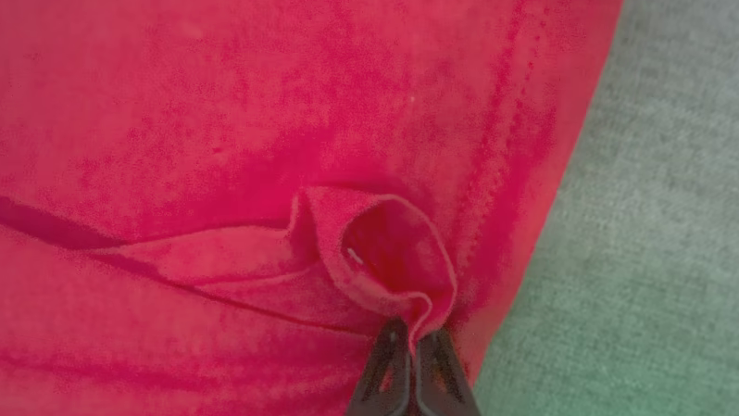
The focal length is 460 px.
From where the picture was taken, the hem near [382, 253] is about 0.090 m away.
The camera sees the surface at [400, 207] at a depth of 0.089 m.
The range from the camera to the surface at [542, 237] is 0.092 m.
The vector from the surface at [356, 63] to the hem near [382, 253] has a length of 0.040 m.
The actual distance between the surface at [41, 301] and the surface at [369, 189] is close to 0.077 m.
The camera sees the surface at [237, 374] at a depth of 0.095 m.
The estimated depth of the surface at [41, 301] from the camera is 0.104 m.
